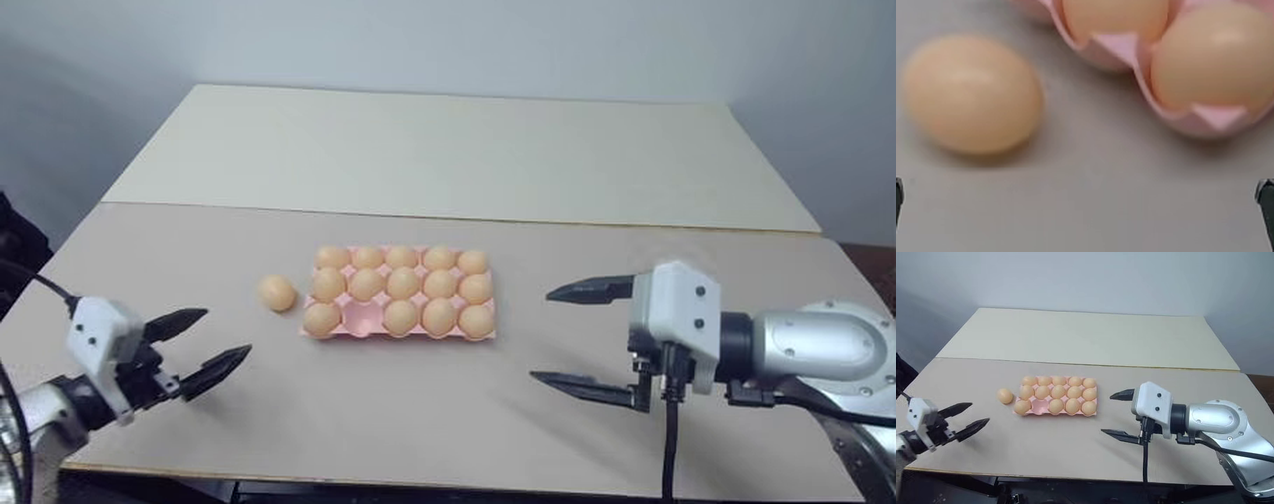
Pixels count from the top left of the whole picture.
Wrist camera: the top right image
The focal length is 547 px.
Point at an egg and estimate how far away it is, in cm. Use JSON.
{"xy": [973, 94], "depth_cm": 16.9}
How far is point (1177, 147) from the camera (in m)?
0.187
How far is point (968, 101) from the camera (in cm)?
16.9
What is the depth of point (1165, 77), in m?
0.172
